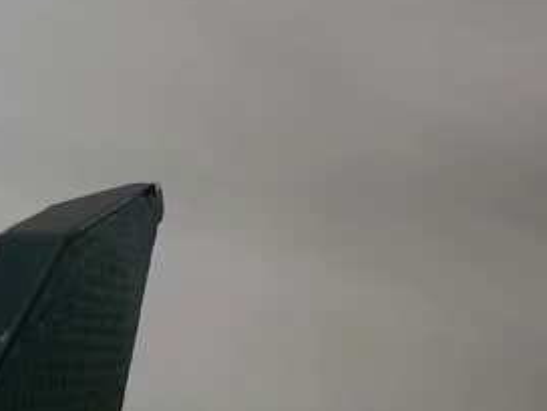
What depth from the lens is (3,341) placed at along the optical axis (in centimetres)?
6.6

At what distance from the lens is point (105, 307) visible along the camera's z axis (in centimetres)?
8.5

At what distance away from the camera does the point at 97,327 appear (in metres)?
0.083

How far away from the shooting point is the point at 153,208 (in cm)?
10.3

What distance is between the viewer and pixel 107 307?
8.6cm
